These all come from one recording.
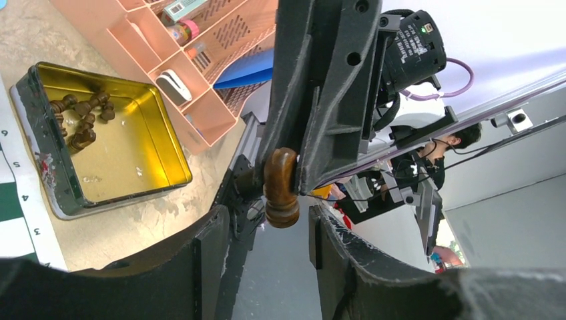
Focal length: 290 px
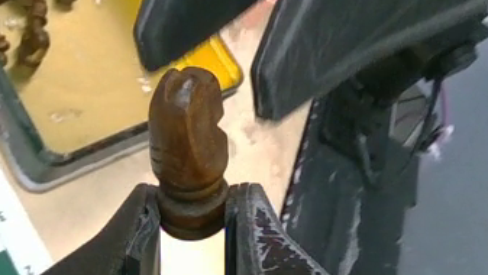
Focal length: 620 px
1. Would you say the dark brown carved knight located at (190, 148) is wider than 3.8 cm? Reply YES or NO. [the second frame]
NO
